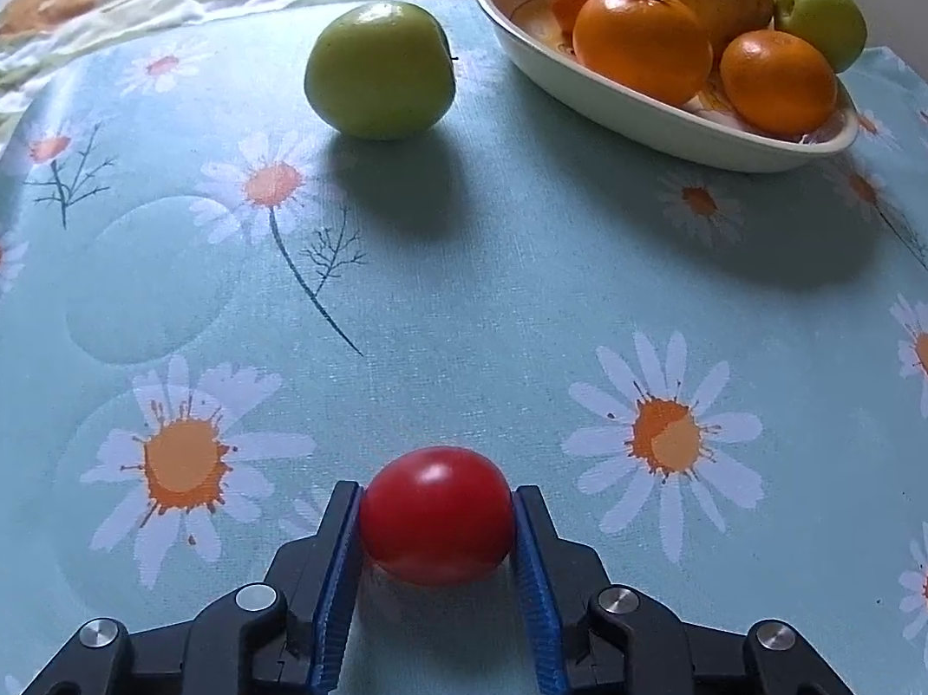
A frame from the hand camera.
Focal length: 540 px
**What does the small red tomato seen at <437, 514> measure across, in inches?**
1.3 inches or so.

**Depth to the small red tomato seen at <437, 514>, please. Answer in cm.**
Approximately 10.2 centimeters.

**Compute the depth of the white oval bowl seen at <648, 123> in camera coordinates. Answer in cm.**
It's 16.9 centimeters away.

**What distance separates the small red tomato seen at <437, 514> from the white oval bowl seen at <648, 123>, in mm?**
Approximately 154 millimeters.

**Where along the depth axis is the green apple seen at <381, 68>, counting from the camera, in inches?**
6.1 inches or so.

